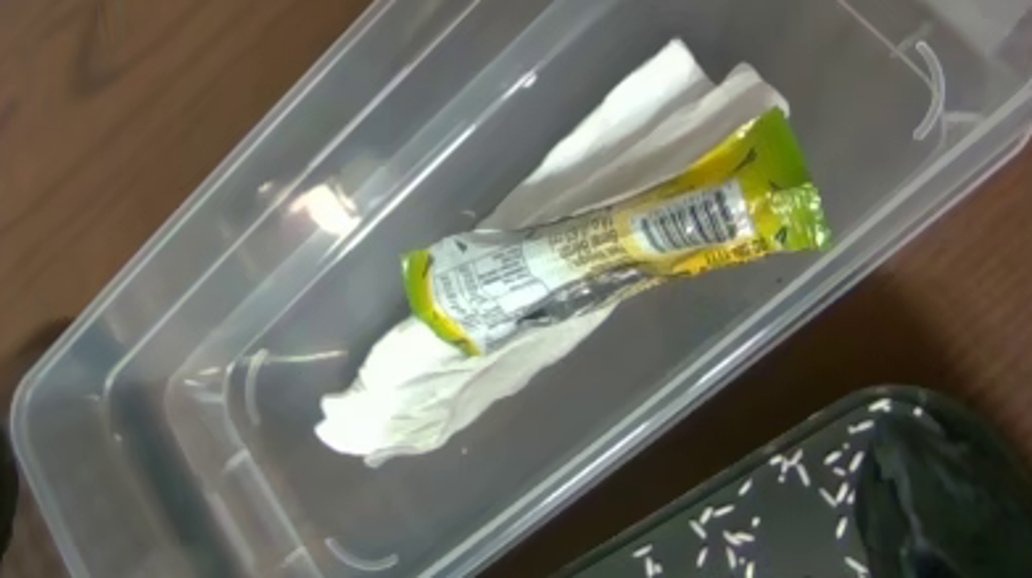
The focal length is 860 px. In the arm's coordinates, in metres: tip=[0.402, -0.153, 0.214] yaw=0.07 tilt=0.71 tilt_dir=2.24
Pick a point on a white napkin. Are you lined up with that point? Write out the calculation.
White napkin: at (423, 389)
Where the gripper would land if lowered straight down: (703, 361)
Offset right in the picture: about -0.094 m
Offset up in the picture: about -0.012 m
Picture right, in the arm's axes = (cos(yaw), sin(yaw)) = (cos(0.07), sin(0.07)) = (0.998, 0.070)
Picture up, in the arm's axes = (-sin(yaw), cos(yaw)) = (-0.070, 0.998)
Move = offset right * picture right + offset up * picture up = -0.094 * (0.998, 0.070) + (-0.012) * (-0.070, 0.998) = (-0.093, -0.019) m
Goal = tip + move = (0.402, -0.153) + (-0.093, -0.019) = (0.309, -0.172) m
Length of the move = sqrt((-0.093)^2 + (-0.019)^2) = 0.095 m
Lined up (within 0.02 m)? 0.095 >= 0.02, so no
